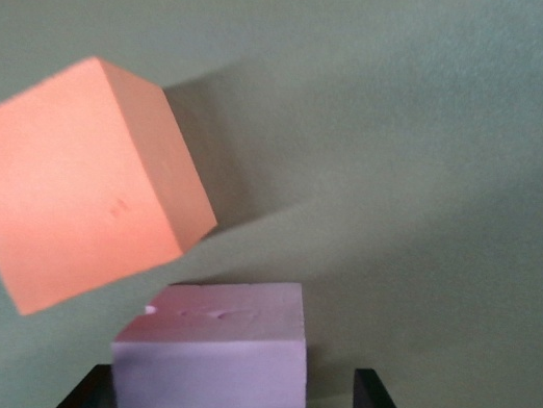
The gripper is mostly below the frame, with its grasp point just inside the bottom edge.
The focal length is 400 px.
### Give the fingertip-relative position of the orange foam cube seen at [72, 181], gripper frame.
Move 4.5 cm to the left, 8.2 cm up and 3.9 cm back.

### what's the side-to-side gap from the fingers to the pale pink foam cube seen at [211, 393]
Should be 0.5 cm to the left.

